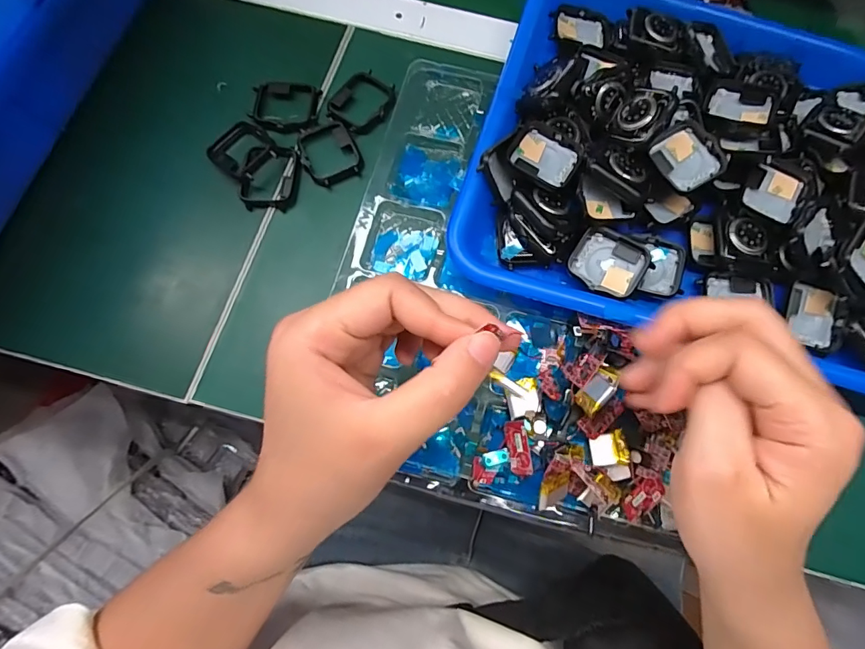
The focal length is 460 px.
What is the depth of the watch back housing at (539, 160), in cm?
27.9
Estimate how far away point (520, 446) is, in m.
0.256
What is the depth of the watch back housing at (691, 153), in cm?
28.0
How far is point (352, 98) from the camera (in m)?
0.325
